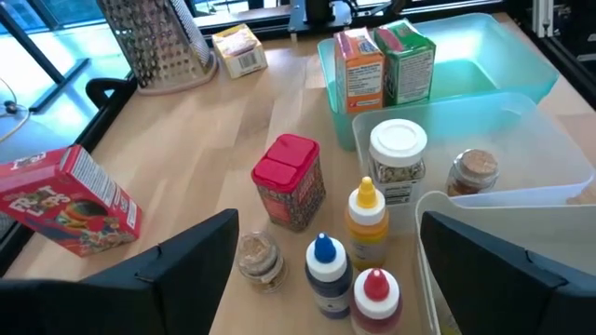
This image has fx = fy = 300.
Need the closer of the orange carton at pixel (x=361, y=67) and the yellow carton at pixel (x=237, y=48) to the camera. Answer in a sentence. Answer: The orange carton sits closer.
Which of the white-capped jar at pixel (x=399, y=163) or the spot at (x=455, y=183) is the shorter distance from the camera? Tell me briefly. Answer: Looks like the white-capped jar at pixel (x=399, y=163).
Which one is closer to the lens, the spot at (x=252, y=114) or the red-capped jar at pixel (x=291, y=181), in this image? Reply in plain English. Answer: The red-capped jar at pixel (x=291, y=181), by the look of it.
